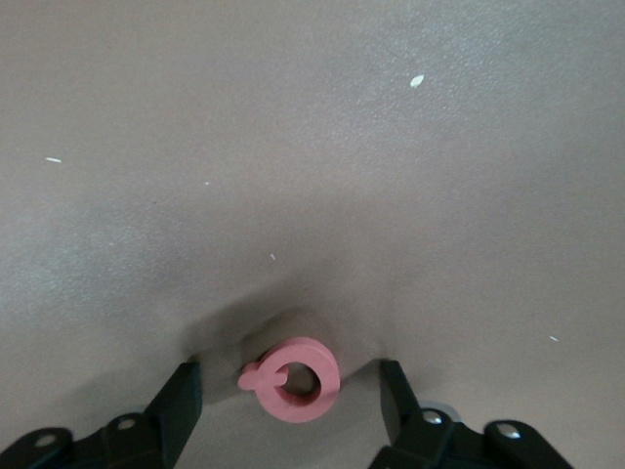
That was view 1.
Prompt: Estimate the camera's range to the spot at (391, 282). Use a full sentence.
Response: The range from the camera to the spot at (391, 282) is 145 mm.

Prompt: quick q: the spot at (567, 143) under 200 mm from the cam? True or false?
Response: true

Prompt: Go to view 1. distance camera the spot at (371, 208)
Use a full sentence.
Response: The spot at (371, 208) appears at a camera distance of 140 mm.

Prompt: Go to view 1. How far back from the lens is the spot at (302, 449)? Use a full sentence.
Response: The camera depth at the spot at (302, 449) is 157 mm.

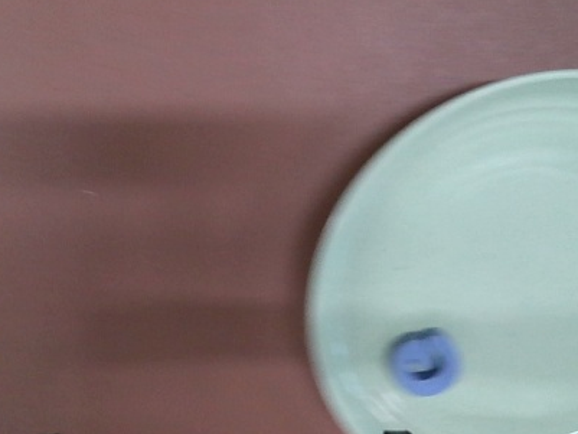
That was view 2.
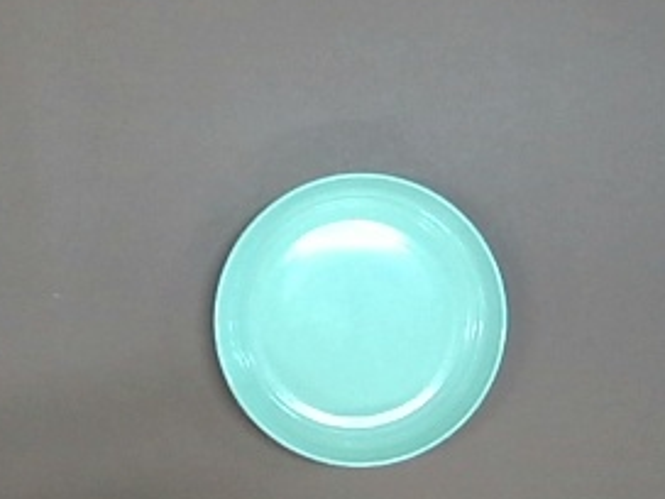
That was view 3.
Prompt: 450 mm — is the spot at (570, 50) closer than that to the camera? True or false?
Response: false

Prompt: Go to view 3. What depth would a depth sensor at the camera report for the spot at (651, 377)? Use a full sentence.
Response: The depth of the spot at (651, 377) is 680 mm.

